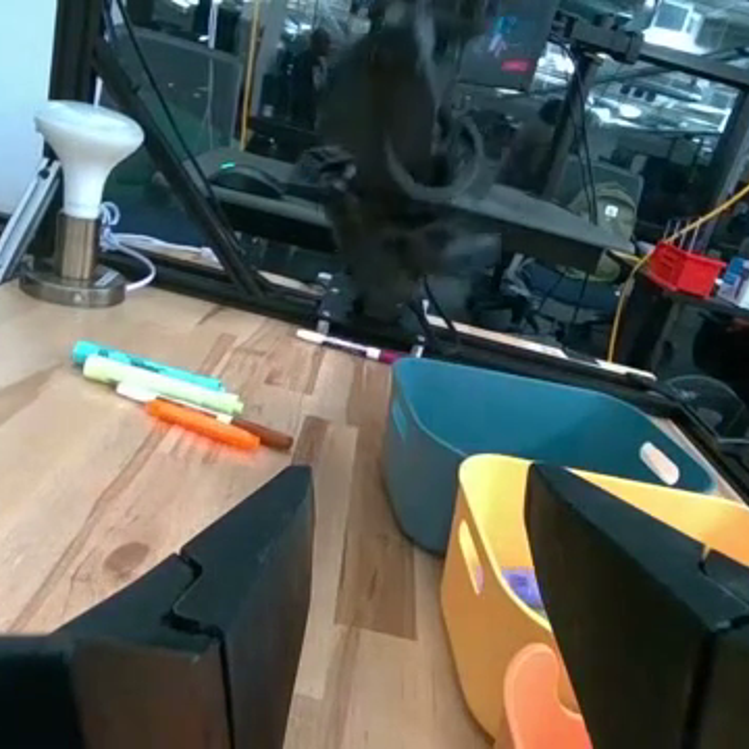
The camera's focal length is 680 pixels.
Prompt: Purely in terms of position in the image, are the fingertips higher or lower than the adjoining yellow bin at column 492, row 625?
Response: higher

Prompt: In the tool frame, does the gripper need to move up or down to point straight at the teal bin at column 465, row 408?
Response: down

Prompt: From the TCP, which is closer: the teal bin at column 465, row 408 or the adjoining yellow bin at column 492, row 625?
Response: adjoining yellow bin

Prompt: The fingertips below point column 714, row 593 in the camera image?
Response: no

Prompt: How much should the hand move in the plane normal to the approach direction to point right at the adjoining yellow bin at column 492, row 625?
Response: 4.7 cm right and 14.1 cm down

